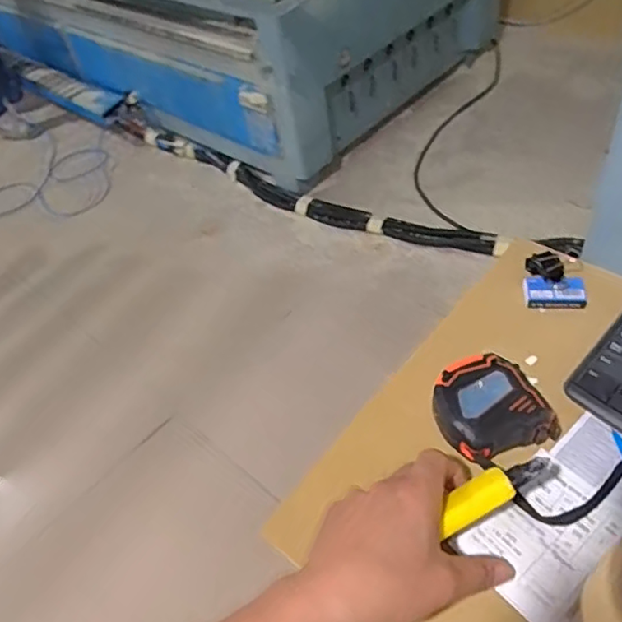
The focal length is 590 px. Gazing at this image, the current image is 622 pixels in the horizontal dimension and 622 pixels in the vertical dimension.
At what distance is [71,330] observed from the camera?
2.230 meters

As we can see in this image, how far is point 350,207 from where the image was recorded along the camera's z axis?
2.425 m

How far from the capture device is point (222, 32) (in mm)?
2269

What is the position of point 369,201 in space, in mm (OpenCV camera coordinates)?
(238, -451, 2440)

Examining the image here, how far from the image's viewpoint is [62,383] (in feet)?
6.698

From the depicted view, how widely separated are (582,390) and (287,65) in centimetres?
190.1

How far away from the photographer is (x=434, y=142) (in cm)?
264.2

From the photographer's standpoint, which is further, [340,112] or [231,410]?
[340,112]

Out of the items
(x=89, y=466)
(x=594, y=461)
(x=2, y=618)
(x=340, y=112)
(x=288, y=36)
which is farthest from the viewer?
(x=340, y=112)

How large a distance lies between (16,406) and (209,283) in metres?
0.778

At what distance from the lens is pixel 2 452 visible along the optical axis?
1882mm

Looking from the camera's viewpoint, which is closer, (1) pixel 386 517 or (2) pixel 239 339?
(1) pixel 386 517

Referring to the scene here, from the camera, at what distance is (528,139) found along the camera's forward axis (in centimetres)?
248.5

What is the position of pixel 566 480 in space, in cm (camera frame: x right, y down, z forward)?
(19.1, 12.6, 44.4)

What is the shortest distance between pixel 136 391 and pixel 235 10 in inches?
54.23

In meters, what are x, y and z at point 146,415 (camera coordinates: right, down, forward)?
(-0.528, 0.335, 1.912)

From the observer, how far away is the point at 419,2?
8.027ft

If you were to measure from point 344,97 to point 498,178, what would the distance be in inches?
27.96

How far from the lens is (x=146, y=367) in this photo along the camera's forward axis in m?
2.035

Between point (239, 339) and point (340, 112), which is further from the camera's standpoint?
point (340, 112)

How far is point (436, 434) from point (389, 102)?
2.487 metres

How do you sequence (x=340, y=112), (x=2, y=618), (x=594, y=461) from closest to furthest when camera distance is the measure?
(x=594, y=461) < (x=2, y=618) < (x=340, y=112)

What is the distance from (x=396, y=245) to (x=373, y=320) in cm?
41.8
